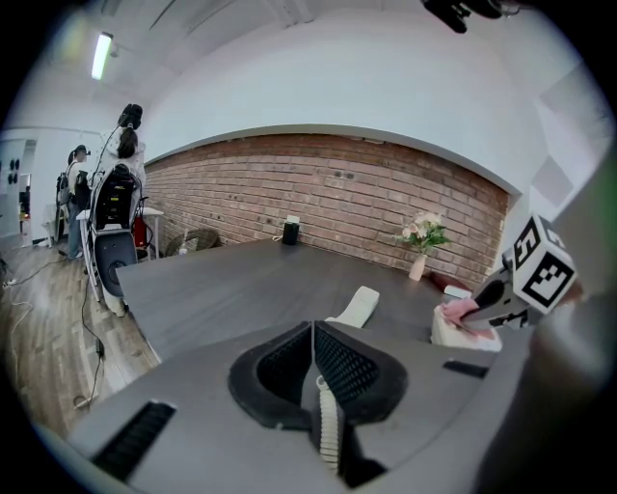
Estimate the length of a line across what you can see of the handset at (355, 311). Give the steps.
Actual size ~ 5.1 cm
Endpoints: (348, 303), (365, 322)
Size in pixels = sqrt((365 - 348)**2 + (322 - 303)**2) = 25 px
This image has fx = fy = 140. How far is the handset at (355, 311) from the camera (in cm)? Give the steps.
Distance = focal length * actual size / size in pixels = 140 * 5.1 / 25 = 28.6 cm
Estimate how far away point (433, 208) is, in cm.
64.8
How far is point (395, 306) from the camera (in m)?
0.351
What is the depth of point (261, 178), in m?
0.924
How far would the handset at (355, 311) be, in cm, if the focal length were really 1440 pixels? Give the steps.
Distance = focal length * actual size / size in pixels = 1440 * 5.1 / 25 = 293.8 cm
